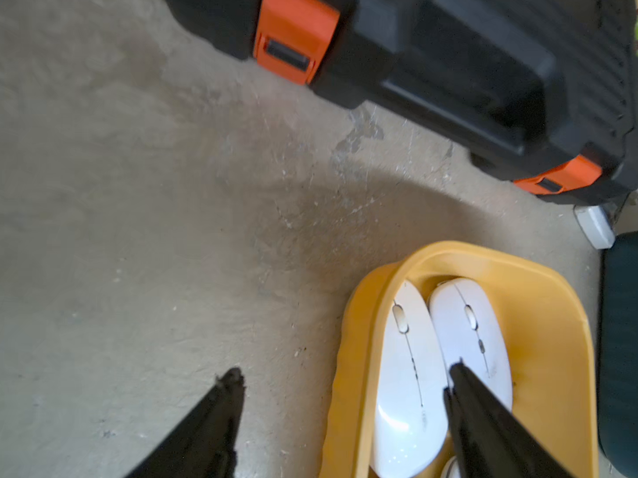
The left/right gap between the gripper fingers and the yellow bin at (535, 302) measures 12.8 cm right.
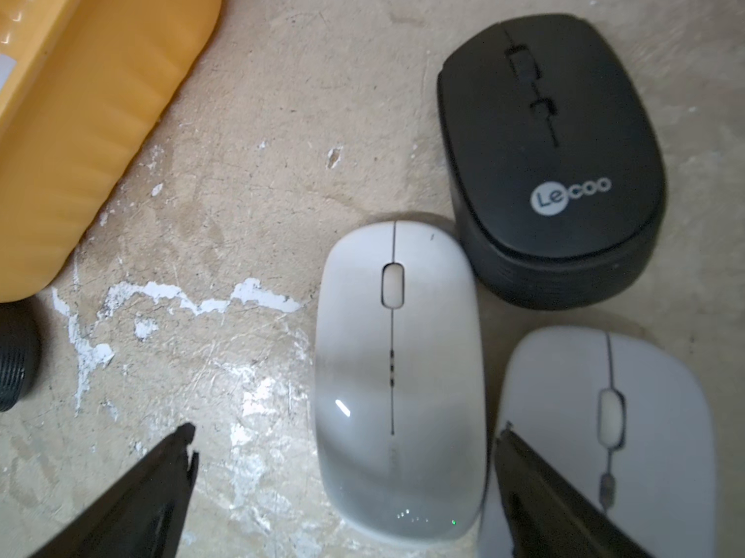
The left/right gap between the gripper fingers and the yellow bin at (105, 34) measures 9.6 cm left.
